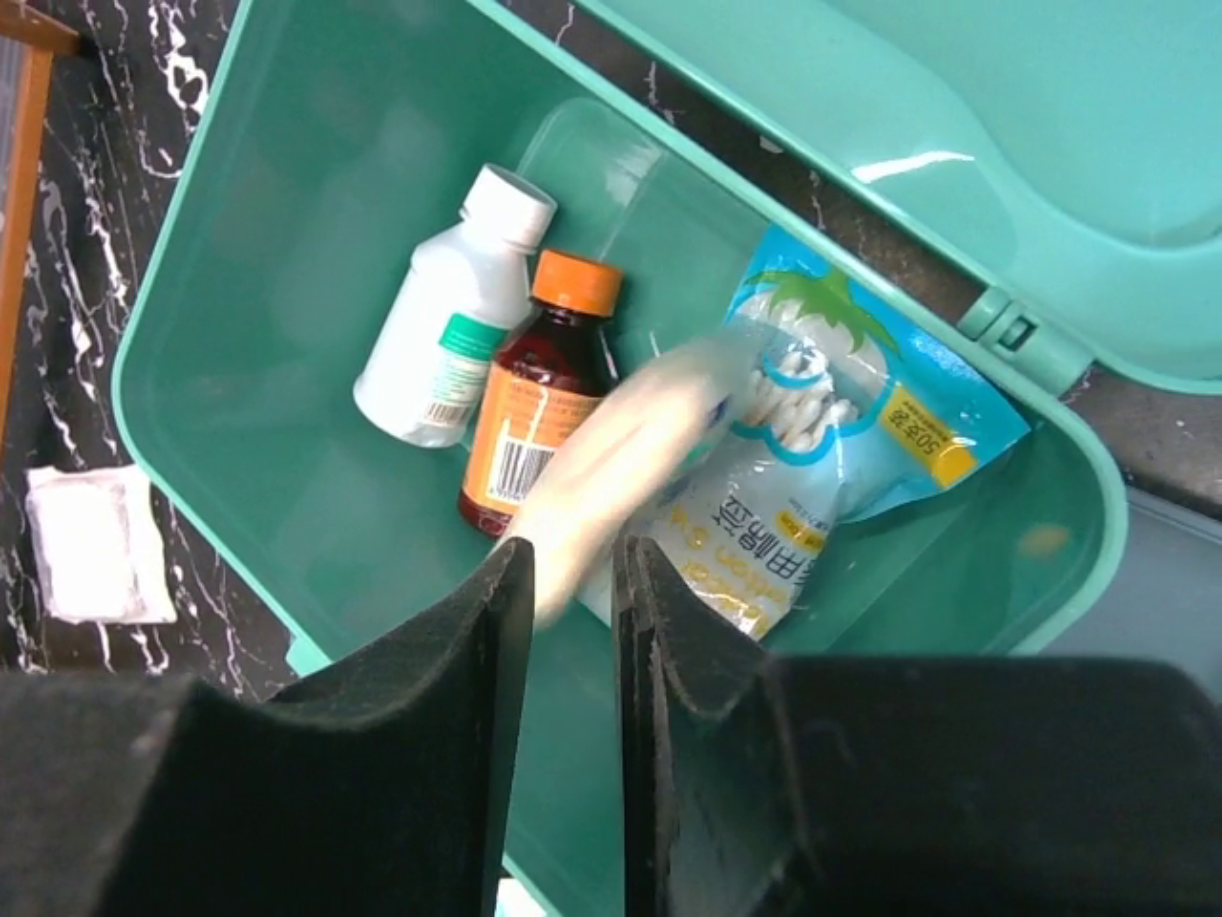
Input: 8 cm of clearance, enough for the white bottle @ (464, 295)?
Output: yes
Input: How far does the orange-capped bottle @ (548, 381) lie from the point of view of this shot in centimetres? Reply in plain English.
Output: In camera coordinates, the orange-capped bottle @ (548, 381) has a depth of 24.7 cm.
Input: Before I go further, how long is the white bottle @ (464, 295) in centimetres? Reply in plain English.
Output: The actual length of the white bottle @ (464, 295) is close to 10.0 cm.
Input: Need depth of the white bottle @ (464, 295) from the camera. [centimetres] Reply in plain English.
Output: The white bottle @ (464, 295) sits 25.5 cm from the camera.
